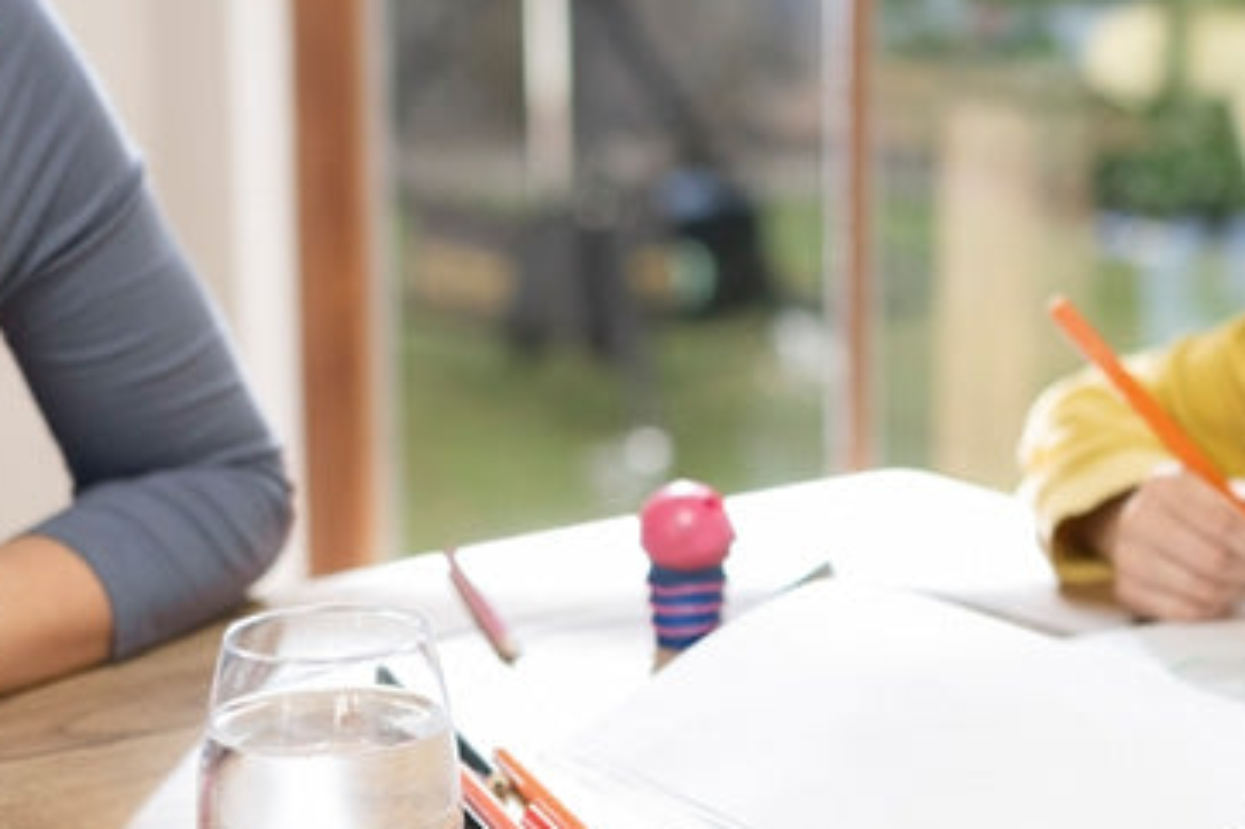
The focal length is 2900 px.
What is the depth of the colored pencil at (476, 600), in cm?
137.2
